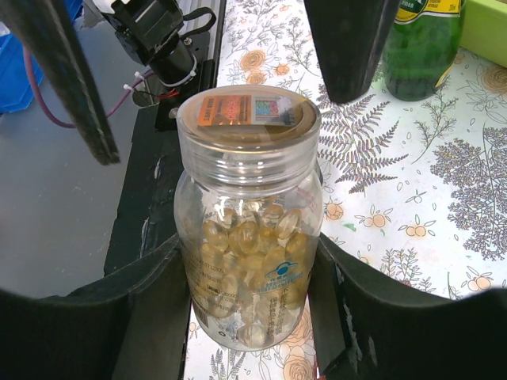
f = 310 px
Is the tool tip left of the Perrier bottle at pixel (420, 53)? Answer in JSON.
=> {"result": true}
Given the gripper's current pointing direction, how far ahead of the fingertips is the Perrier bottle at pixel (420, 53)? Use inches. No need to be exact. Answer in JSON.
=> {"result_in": 8}
